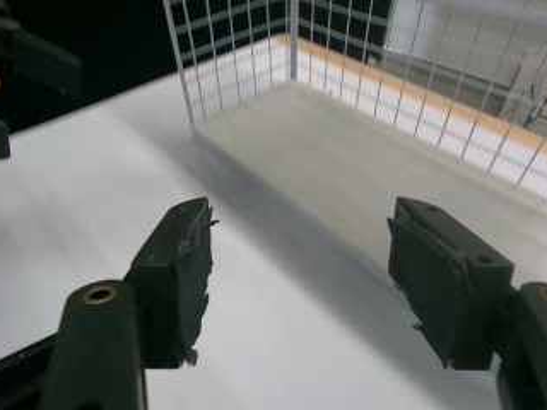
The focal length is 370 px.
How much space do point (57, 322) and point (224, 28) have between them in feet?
2.339

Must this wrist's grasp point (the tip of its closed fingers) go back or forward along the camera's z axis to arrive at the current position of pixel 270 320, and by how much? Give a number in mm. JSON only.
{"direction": "forward", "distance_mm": 148}

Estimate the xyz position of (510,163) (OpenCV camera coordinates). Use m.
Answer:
(0.222, -0.039, 0.349)

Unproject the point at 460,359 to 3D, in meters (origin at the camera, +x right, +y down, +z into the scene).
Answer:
(0.036, 0.030, 0.072)

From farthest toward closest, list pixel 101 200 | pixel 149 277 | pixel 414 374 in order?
pixel 101 200 → pixel 414 374 → pixel 149 277

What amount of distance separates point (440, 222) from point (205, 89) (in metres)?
0.447

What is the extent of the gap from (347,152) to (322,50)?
0.839 ft

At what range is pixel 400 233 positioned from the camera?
0.298 feet

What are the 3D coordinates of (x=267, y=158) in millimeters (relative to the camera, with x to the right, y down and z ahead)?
(-6, -46, 362)

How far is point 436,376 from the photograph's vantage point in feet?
0.753

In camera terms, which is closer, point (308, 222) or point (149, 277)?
point (149, 277)

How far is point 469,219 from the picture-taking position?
0.975ft

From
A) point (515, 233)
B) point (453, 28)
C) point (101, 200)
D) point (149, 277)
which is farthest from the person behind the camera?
point (453, 28)

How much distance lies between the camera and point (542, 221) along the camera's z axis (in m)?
0.293

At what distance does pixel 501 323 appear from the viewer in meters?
0.068

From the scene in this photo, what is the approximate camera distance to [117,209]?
343 mm

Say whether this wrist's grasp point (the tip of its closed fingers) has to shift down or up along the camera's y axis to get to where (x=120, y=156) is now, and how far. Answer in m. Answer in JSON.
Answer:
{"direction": "up", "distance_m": 0.059}

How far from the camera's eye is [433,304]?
0.258 ft

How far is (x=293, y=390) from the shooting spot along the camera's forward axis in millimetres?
228

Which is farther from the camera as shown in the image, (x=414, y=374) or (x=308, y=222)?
(x=308, y=222)

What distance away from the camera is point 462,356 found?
0.072 meters

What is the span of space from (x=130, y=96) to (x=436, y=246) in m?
0.487

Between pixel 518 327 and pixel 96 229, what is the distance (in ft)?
1.082

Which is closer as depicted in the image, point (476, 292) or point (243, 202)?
point (476, 292)

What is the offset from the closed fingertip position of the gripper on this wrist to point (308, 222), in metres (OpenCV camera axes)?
(0.022, 0.009, 0.208)

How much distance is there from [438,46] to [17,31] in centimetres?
181.2

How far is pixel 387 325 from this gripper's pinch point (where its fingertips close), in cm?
17.5
